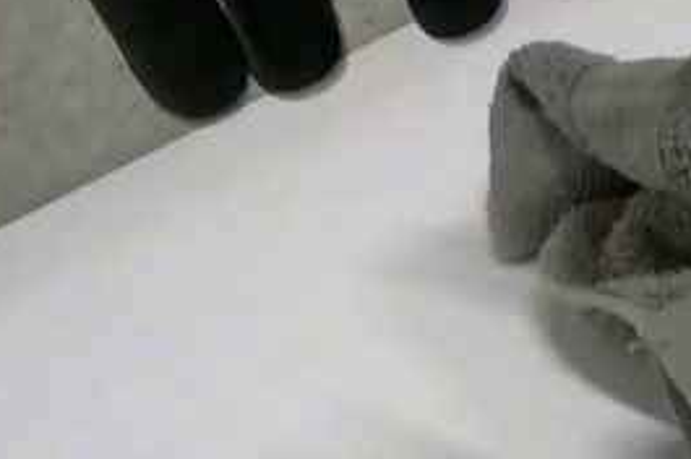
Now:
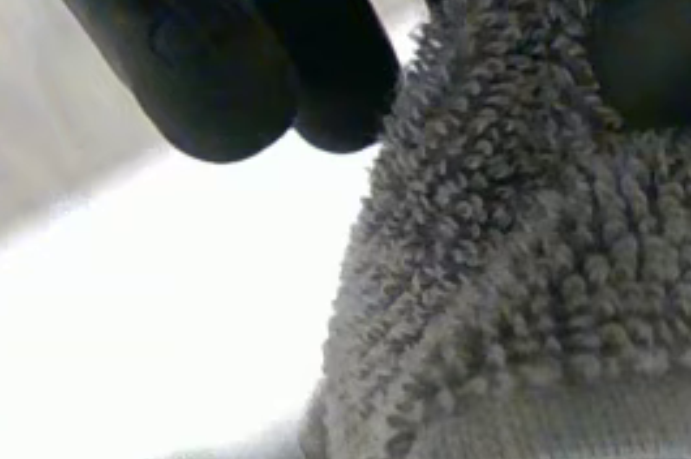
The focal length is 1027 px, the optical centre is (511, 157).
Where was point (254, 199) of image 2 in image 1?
out of view
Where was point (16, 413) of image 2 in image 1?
out of view
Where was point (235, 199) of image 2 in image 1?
out of view
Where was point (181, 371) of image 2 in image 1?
out of view
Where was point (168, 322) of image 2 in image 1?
out of view
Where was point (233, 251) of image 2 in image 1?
out of view
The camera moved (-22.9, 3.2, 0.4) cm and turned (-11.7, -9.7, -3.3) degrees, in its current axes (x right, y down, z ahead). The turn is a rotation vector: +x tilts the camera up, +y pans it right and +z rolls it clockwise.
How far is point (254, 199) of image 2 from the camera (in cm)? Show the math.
In image 1: out of view, so can't triangulate
Depth by eye: about 49.8 cm
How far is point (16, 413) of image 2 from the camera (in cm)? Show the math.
In image 1: out of view, so can't triangulate
Depth by eye: about 39.8 cm
